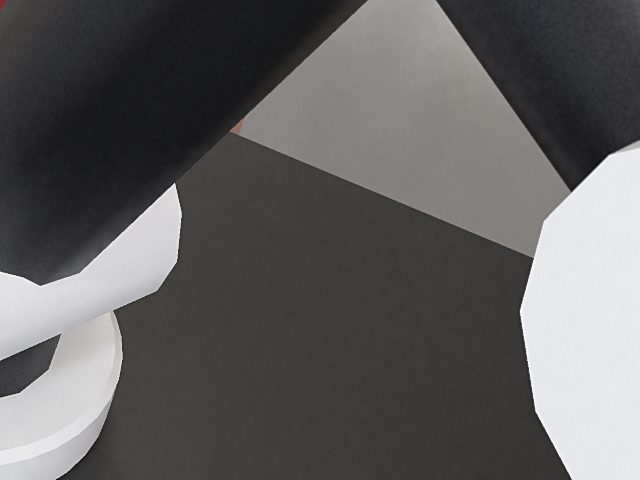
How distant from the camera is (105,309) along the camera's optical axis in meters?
0.579

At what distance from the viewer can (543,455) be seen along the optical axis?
27.86 inches

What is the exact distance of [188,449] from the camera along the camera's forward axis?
646 millimetres

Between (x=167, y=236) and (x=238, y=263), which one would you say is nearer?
(x=167, y=236)

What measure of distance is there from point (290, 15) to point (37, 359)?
0.260m

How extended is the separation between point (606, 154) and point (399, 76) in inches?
71.37

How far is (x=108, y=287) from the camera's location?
561 mm

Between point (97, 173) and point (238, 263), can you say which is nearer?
point (97, 173)

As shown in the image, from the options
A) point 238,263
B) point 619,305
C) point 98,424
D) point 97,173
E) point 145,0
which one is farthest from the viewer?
point 238,263

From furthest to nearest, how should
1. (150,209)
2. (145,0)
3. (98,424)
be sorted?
(98,424), (150,209), (145,0)

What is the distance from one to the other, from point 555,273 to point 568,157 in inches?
1.08

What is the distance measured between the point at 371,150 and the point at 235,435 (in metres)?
1.320

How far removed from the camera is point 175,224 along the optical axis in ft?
1.875

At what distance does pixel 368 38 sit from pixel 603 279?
1.877m

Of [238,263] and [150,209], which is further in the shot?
[238,263]

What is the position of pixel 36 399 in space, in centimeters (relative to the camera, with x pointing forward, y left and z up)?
(59.6, 11.7, -6.6)

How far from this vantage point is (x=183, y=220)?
74.8 centimetres

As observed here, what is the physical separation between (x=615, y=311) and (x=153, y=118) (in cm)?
17.9

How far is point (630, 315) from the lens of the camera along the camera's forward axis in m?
0.288

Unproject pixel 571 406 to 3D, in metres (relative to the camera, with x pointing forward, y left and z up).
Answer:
(0.308, -0.054, -0.036)

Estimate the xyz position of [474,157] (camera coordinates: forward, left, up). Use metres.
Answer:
(2.016, -0.216, 0.115)

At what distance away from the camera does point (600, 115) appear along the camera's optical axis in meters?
0.295

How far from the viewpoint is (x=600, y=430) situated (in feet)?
0.997
